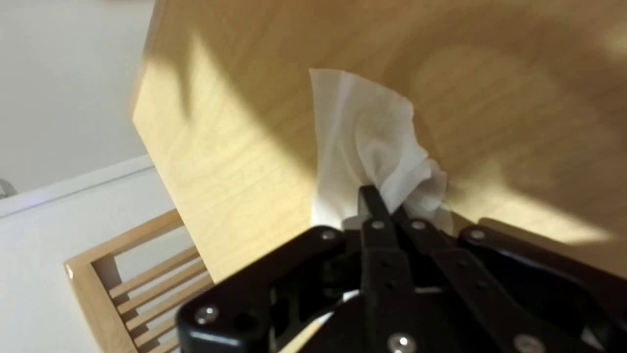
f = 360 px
**Question:** How far into the scene is the crumpled white napkin at (363,130), counting from the camera? Measure in centimeters. A rough figure will do. Write numbers in words.
**Answer:** Sixteen centimetres.

**Question:** Need to know the nearer one: point (142,29) or the tan tabletop at (244,191).
**Answer:** The tan tabletop at (244,191).

**Question:** Find the real distance, not the image one, between point (168,335) and the tan tabletop at (244,191). Measure in centimeters. A rough figure will do. Write numbers in words.
**Answer:** Twenty-two centimetres.

**Question:** How far does point (230,165) lie from the point of view of this shot? Measure in centimeters. A rough figure will do. Write numbers in words.
**Answer:** Twenty-nine centimetres.

**Question:** how far apart point (45,292) and the crumpled white napkin at (363,130)
Measure in centimeters. A rough figure will do. Write numbers in words.
**Answer:** One hundred three centimetres.

**Question:** Using depth, how far is point (230,165) from point (185,61)? Measure in centimeters. A rough figure will do. Write numbers in words.
**Answer:** Nine centimetres.

